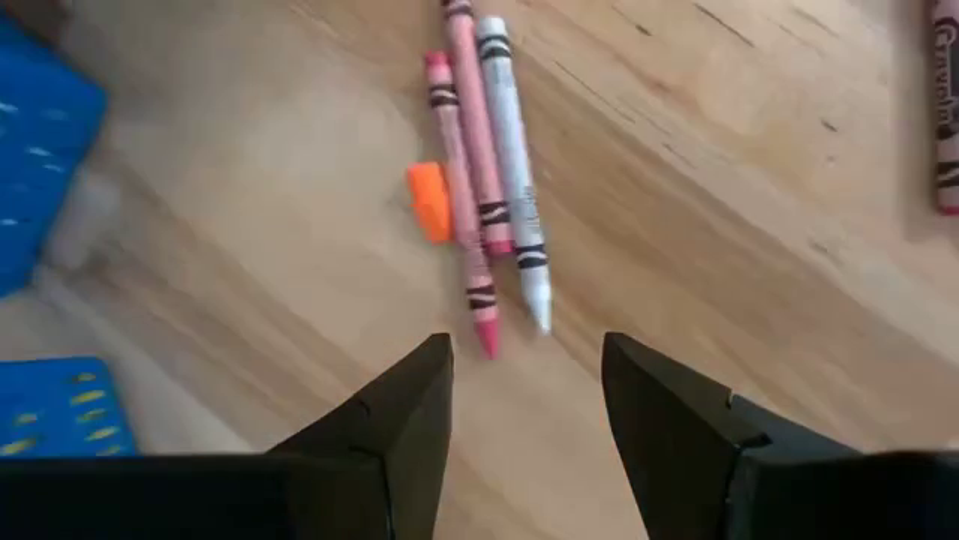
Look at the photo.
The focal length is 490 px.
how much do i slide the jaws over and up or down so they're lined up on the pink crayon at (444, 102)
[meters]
left: 0.024; up: 0.051
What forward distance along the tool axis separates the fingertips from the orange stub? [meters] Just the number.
0.054
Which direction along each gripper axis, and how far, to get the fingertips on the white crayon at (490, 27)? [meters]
left: 0.010; up: 0.072; forward: 0.063
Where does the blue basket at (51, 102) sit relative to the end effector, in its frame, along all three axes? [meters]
left: 0.149; up: 0.052; forward: 0.065
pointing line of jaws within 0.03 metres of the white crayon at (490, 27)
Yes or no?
no
